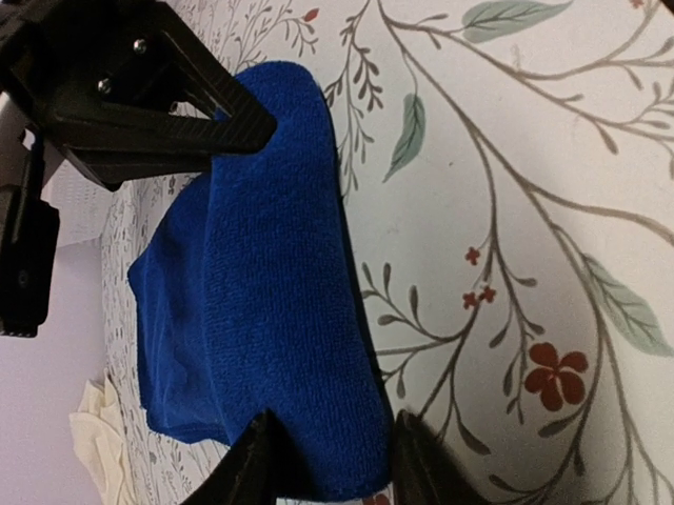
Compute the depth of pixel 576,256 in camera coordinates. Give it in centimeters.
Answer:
6.6 cm.
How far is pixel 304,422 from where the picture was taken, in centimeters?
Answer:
9.0 cm.
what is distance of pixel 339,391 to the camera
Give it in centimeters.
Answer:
9.2 cm.
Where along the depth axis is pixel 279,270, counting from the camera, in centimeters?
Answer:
10.2 cm.
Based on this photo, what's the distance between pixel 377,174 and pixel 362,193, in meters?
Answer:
0.008 m.
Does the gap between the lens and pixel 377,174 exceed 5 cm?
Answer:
Yes.
